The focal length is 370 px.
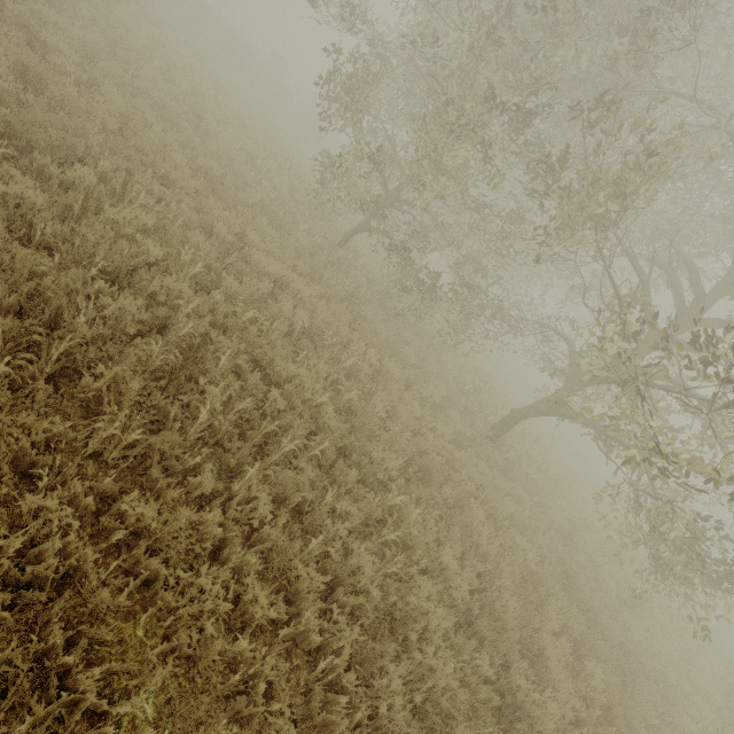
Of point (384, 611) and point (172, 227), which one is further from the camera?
point (172, 227)

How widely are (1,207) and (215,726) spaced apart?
6.21 m

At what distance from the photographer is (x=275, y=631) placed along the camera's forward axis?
3.79 meters

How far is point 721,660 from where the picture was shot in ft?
43.3

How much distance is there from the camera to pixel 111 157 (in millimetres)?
6969

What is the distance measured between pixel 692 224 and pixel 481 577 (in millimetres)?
10583

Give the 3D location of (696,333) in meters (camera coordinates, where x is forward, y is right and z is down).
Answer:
(5.49, 4.93, -0.51)

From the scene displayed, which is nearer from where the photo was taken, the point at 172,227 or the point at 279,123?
the point at 172,227

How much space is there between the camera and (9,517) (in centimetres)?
295

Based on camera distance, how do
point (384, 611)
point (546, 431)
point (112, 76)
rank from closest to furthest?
1. point (384, 611)
2. point (112, 76)
3. point (546, 431)

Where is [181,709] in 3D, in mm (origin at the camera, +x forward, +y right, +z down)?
(2812, -1419, 2624)

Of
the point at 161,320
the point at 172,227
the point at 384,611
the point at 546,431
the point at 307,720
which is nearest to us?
the point at 307,720

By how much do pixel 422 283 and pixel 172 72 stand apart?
1135 centimetres

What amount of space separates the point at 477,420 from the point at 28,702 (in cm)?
1041

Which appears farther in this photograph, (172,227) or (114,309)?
(172,227)

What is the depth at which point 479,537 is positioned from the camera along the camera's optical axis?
708 cm

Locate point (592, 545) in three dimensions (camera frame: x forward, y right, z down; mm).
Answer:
(10930, 6712, 5311)

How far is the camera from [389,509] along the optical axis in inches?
232

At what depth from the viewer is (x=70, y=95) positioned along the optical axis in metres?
6.80

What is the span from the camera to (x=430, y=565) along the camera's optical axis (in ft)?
19.3

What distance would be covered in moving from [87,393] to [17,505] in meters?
1.23

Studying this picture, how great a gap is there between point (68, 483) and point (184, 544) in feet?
3.65

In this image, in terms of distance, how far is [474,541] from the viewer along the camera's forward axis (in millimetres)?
7129
